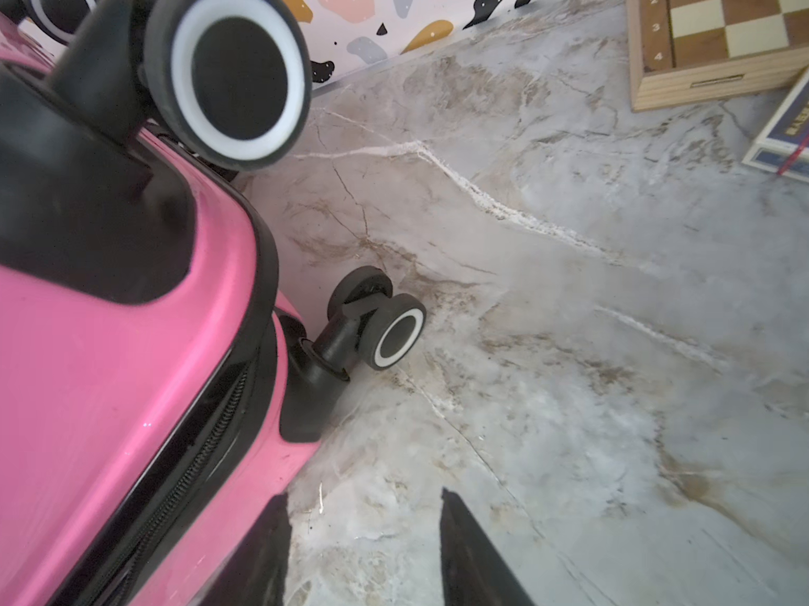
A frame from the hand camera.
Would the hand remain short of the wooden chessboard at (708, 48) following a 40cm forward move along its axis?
No.

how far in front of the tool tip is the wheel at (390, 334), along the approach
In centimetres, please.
The wheel at (390, 334) is 13.8cm ahead.

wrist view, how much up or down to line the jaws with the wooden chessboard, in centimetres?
You need 12.7cm up.

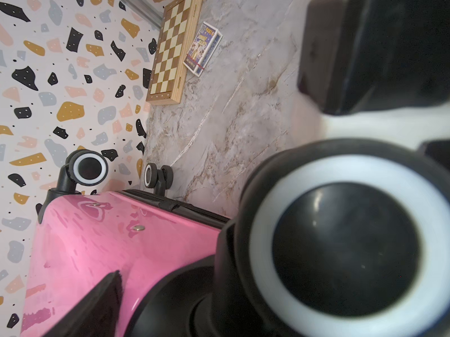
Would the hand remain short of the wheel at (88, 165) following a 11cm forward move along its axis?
Yes.

